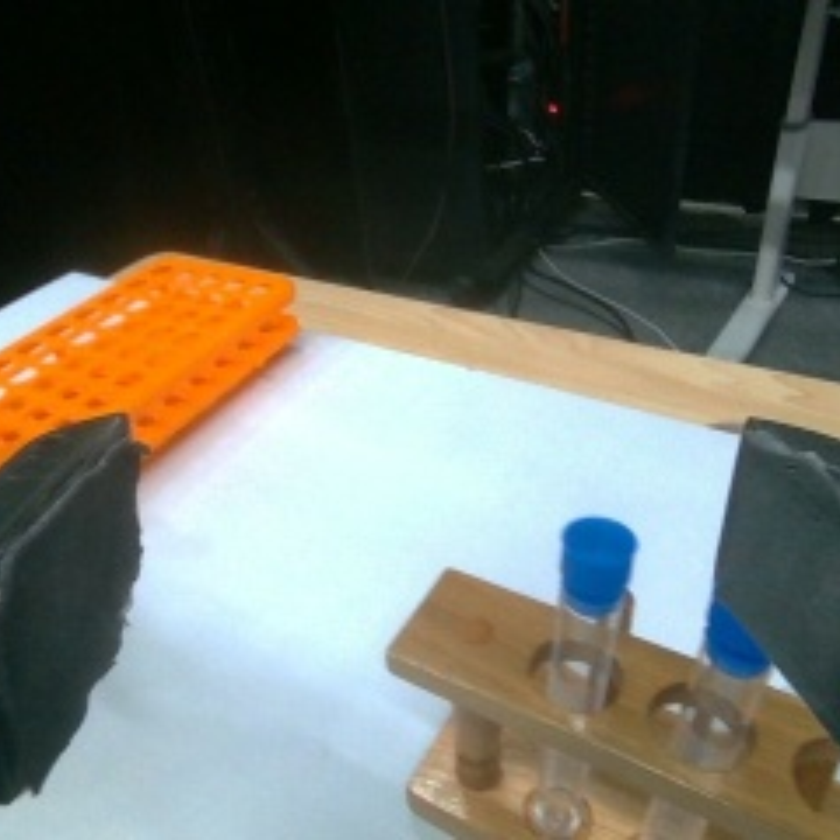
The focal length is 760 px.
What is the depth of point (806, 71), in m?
1.340
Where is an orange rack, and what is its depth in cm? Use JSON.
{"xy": [155, 348], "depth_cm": 43.8}
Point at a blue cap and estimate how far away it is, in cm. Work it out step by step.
Location: (596, 540)
Endpoints: (592, 615), (602, 521)
Size in pixels = √((602 - 592)² + (615 - 521)²) = 95 px
True size ≈ 2.1 cm
Distance from the camera = focal length · true size / size in pixels = 760 · 2.1 / 95 = 16.8 cm
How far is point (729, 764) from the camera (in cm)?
16.3
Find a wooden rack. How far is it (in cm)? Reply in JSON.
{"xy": [470, 645], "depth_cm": 19.8}
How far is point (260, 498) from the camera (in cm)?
38.9
